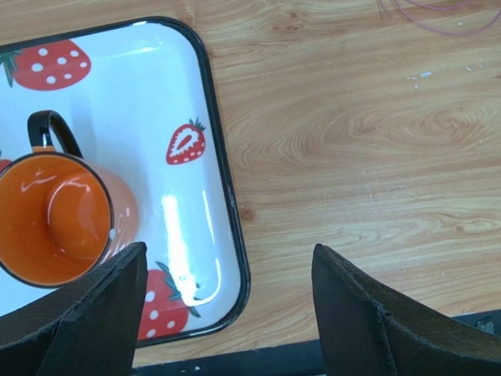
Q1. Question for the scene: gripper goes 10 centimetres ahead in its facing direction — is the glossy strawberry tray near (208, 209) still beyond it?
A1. Yes

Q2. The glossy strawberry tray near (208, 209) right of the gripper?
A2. No

